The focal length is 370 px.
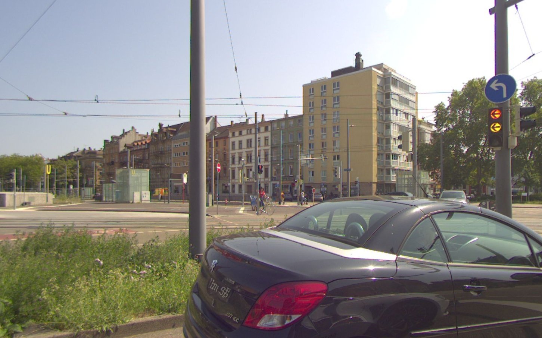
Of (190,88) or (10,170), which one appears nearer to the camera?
(190,88)

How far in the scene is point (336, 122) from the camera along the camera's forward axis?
7023 centimetres

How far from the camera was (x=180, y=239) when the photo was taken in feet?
23.4

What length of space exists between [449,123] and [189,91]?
67411 mm

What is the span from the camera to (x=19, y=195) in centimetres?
3767

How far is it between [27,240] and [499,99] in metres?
9.38

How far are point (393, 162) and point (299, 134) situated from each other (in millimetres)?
19384

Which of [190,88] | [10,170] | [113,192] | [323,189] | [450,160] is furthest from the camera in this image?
[450,160]

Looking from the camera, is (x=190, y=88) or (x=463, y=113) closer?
(x=190, y=88)

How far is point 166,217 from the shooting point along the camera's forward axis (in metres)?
19.2

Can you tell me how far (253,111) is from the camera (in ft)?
99.0

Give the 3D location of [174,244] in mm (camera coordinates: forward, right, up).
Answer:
(7333, -1925, -1462)

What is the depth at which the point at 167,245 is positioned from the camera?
7483 millimetres

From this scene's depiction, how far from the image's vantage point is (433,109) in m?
67.3

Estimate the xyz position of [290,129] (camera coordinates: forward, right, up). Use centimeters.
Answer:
(7809, 418, 801)

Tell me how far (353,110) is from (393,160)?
38.7 feet

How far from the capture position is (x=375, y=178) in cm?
6620

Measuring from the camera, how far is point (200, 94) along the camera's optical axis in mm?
6109

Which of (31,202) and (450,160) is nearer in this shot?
(31,202)

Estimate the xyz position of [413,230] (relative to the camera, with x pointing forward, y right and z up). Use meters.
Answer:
(2.84, 1.10, -0.46)

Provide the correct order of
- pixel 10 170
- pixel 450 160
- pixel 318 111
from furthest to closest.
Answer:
pixel 318 111 → pixel 450 160 → pixel 10 170

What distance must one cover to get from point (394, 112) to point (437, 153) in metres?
11.3

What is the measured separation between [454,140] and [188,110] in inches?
2470
